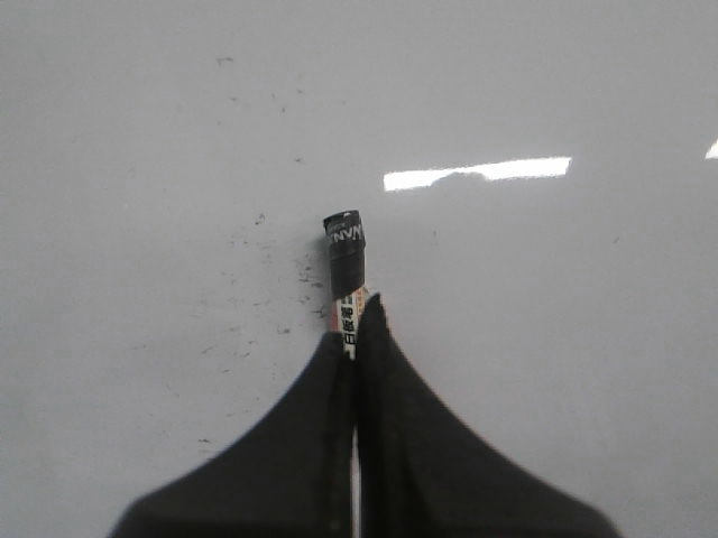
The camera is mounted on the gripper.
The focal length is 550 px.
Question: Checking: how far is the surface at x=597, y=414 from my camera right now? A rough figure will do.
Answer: 0.34 metres

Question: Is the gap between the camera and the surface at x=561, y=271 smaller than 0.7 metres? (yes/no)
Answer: Yes

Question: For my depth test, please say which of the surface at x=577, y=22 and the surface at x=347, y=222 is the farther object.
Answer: The surface at x=577, y=22

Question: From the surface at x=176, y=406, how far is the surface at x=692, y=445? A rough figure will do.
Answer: 0.31 metres

